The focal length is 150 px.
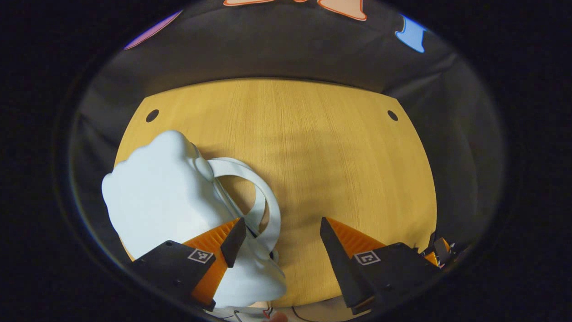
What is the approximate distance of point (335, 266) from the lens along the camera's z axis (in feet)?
0.252

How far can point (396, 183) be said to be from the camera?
31.4cm

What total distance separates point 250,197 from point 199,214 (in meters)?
0.129

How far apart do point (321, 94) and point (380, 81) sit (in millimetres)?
283

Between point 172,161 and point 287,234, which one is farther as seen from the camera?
point 287,234

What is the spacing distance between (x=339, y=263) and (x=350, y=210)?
0.224 meters

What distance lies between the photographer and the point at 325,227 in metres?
0.126

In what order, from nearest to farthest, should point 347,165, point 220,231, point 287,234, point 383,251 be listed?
point 383,251
point 220,231
point 287,234
point 347,165

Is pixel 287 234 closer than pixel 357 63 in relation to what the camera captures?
Yes

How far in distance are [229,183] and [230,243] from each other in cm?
16.2

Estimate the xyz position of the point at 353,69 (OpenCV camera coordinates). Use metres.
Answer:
(0.225, -0.349, 0.356)

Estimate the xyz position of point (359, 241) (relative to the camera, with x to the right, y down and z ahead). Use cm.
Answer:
(5.7, 7.0, 8.5)

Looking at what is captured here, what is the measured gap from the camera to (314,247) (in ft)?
0.759

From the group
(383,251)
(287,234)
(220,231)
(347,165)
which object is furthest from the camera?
(347,165)

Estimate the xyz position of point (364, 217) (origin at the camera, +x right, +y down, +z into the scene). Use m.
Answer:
(0.174, 0.142, 0.267)

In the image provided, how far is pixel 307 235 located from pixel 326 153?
0.199m

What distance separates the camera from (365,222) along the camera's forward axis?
26.3cm

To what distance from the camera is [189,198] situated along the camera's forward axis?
11.4 centimetres

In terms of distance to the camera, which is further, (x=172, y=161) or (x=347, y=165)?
(x=347, y=165)

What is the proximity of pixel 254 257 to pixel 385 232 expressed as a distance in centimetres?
32.8

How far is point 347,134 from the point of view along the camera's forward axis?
342 millimetres

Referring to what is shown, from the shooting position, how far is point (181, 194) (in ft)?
0.371

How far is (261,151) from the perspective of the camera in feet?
0.947
